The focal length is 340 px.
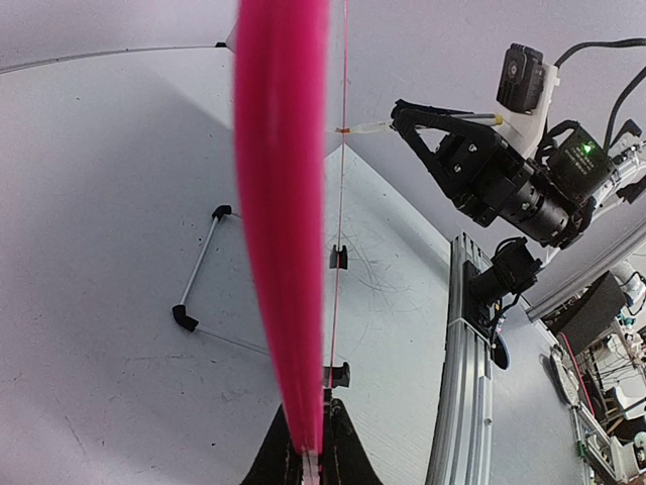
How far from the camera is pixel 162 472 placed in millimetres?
180

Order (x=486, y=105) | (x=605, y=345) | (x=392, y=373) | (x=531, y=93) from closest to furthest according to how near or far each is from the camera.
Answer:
(x=531, y=93), (x=392, y=373), (x=486, y=105), (x=605, y=345)

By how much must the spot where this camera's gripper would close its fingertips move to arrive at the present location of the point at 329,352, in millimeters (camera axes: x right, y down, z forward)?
(15, 68, 250)

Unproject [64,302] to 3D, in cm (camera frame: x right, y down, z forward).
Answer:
(-19.0, 5.0, 21.0)

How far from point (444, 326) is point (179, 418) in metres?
0.43

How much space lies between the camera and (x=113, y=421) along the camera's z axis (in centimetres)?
18.3

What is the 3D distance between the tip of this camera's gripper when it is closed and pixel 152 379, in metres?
0.18

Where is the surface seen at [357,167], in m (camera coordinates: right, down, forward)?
(0.090, -0.143, 0.699)

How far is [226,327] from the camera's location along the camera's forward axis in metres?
0.29

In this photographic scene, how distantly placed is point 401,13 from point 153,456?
794mm

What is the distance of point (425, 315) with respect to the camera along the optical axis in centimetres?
49.7

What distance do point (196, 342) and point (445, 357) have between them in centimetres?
36.8

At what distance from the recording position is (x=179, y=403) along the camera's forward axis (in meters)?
0.22

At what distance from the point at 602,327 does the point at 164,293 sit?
1605 millimetres

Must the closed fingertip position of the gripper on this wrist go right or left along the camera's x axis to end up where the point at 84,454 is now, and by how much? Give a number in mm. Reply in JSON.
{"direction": "left", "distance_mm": 149}

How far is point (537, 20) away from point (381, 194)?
503 mm

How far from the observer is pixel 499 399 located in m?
0.47

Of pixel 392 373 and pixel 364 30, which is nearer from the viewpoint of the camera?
pixel 392 373

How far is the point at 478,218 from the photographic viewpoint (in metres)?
0.25

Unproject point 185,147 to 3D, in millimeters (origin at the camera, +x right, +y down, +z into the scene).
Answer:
(-167, -115, 413)

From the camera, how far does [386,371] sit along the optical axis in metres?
0.37

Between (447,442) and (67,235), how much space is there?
0.45 m

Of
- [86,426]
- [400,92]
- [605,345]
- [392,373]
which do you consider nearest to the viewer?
[86,426]

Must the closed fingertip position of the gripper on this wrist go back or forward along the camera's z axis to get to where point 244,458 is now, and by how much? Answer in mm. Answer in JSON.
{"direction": "forward", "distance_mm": 127}

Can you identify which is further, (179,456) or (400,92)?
(400,92)

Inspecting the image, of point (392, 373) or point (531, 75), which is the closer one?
point (531, 75)

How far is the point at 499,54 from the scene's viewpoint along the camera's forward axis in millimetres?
561
